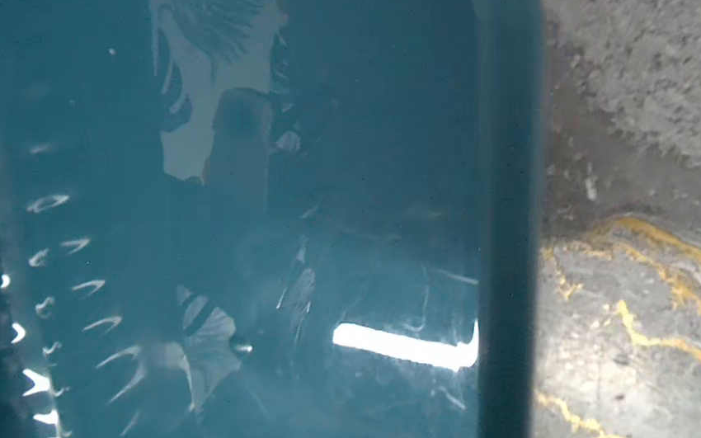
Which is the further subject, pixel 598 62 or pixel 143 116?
pixel 143 116

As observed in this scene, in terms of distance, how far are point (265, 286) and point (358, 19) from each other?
65 millimetres

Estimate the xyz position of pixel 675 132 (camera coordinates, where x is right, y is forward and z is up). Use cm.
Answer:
(7.2, 10.9, 1.8)

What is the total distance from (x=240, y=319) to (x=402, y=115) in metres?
0.065

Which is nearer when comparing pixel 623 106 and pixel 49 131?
pixel 623 106

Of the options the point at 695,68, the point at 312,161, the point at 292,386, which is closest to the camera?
the point at 695,68

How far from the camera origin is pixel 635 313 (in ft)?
0.407

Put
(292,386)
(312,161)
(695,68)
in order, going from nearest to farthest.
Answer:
(695,68) → (312,161) → (292,386)

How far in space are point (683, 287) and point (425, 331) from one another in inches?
2.49

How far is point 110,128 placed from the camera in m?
0.148

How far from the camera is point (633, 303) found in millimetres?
123

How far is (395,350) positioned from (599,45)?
0.084 m

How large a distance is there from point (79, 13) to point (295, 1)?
0.167ft

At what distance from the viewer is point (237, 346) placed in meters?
0.155

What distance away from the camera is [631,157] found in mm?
114

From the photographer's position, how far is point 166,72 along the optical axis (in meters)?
0.138

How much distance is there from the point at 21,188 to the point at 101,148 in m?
0.026

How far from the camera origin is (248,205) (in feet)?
0.465

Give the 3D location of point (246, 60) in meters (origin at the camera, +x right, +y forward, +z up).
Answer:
(-0.021, 0.130, 0.033)

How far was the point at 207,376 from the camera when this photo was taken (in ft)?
0.531

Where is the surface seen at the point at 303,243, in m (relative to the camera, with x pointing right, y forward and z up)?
(-0.009, 0.140, -0.005)

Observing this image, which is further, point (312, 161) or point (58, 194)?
point (58, 194)

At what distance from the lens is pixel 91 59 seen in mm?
144
